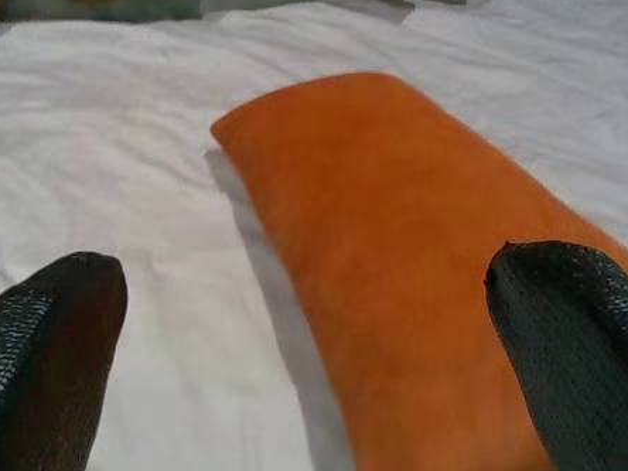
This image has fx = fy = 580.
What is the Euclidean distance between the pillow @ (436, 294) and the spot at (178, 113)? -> 509mm
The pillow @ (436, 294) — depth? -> 334mm
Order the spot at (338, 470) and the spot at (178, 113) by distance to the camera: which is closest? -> the spot at (338, 470)
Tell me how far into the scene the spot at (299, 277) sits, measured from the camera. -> 408mm
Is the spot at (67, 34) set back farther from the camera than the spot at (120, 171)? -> yes
